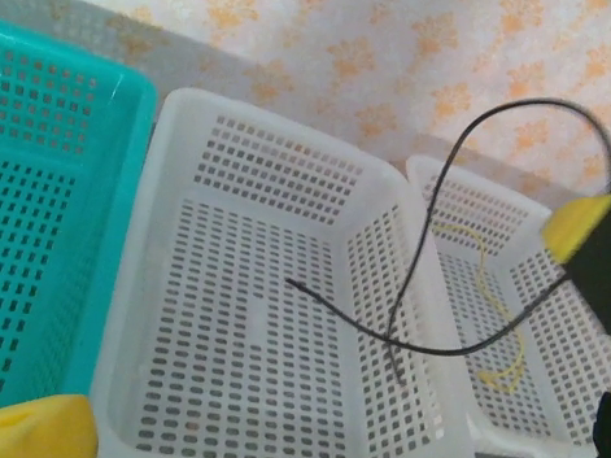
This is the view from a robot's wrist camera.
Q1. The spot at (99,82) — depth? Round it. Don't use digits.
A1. Forty-five centimetres

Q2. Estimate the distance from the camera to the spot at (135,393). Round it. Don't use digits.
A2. Thirty-eight centimetres

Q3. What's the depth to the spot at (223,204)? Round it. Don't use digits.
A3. Fifty-four centimetres

